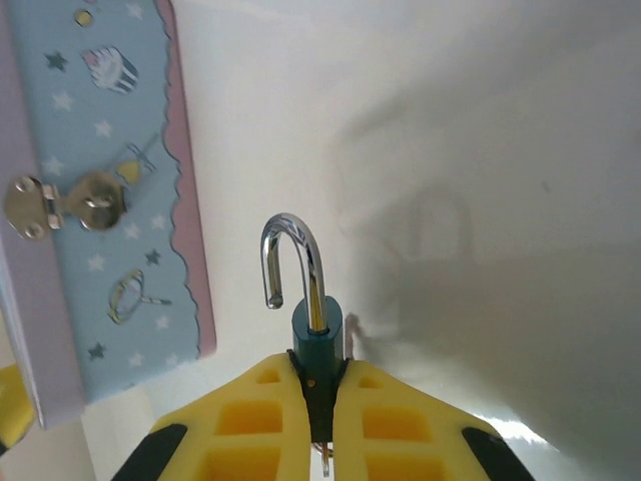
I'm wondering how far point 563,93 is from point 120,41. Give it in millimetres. 153 mm
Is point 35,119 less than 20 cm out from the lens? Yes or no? Yes
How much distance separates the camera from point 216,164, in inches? 6.4 in
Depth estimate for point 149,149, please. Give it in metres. 0.161 m
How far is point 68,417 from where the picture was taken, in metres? 0.152 m
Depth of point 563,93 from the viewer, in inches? 2.7 in
